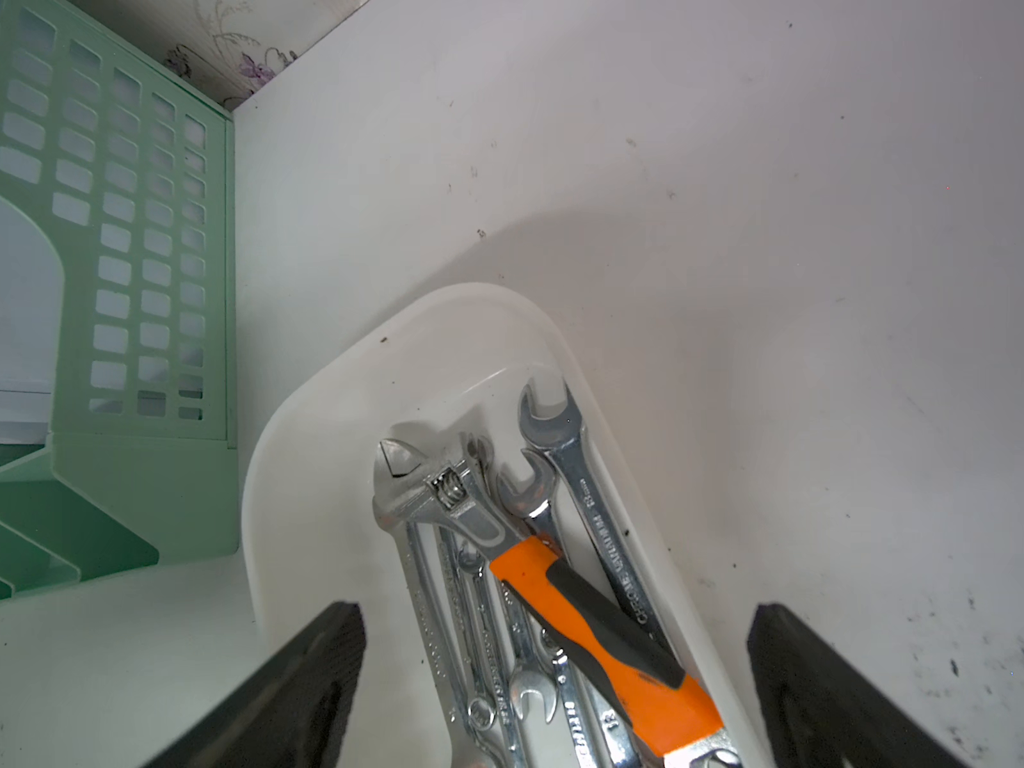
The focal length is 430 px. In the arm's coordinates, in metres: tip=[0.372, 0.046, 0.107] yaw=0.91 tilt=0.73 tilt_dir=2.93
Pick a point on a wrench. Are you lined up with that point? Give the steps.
Wrench: at (601, 639)
Going straight down, the gripper lands at: (630, 549)
Offset right in the image: about -0.007 m
Offset up in the image: about -0.027 m
Image right, in the arm's axes = (cos(yaw), sin(yaw)) = (cos(0.91), sin(0.91)) = (0.614, 0.790)
Image up, in the arm's axes = (-sin(yaw), cos(yaw)) = (-0.790, 0.614)
Move = offset right * image right + offset up * image up = -0.007 * (0.614, 0.790) + (-0.027) * (-0.790, 0.614) = (0.017, -0.022) m
Goal = tip + move = (0.372, 0.046) + (0.017, -0.022) = (0.389, 0.024) m
Distance to move = sqrt(0.017^2 + (-0.022)^2) = 0.028 m
Lined up (within 0.02 m)? 0.028 >= 0.02, so no
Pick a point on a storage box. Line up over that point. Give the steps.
Storage box: at (302, 427)
Going straight down, the gripper lands at: (630, 549)
Offset right in the image: about -0.142 m
Offset up in the image: about 0.048 m
Image right, in the arm's axes = (cos(yaw), sin(yaw)) = (cos(0.91), sin(0.91)) = (0.614, 0.790)
Image up, in the arm's axes = (-sin(yaw), cos(yaw)) = (-0.790, 0.614)
Move = offset right * image right + offset up * image up = -0.142 * (0.614, 0.790) + 0.048 * (-0.790, 0.614) = (-0.125, -0.083) m
Goal = tip + move = (0.372, 0.046) + (-0.125, -0.083) = (0.247, -0.037) m
Distance to move = sqrt((-0.125)^2 + (-0.083)^2) = 0.150 m
Lined up before the move (within 0.02 m)? 0.150 >= 0.02, so no
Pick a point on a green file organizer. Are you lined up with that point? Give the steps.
Green file organizer: at (129, 280)
Going straight down, the gripper lands at: (630, 549)
Offset right in the image: about -0.288 m
Offset up in the image: about 0.133 m
Image right, in the arm's axes = (cos(yaw), sin(yaw)) = (cos(0.91), sin(0.91)) = (0.614, 0.790)
Image up, in the arm's axes = (-sin(yaw), cos(yaw)) = (-0.790, 0.614)
Move = offset right * image right + offset up * image up = -0.288 * (0.614, 0.790) + 0.133 * (-0.790, 0.614) = (-0.282, -0.146) m
Goal = tip + move = (0.372, 0.046) + (-0.282, -0.146) = (0.090, -0.100) m
Distance to move = sqrt((-0.282)^2 + (-0.146)^2) = 0.318 m
Lined up (within 0.02 m)? 0.318 >= 0.02, so no
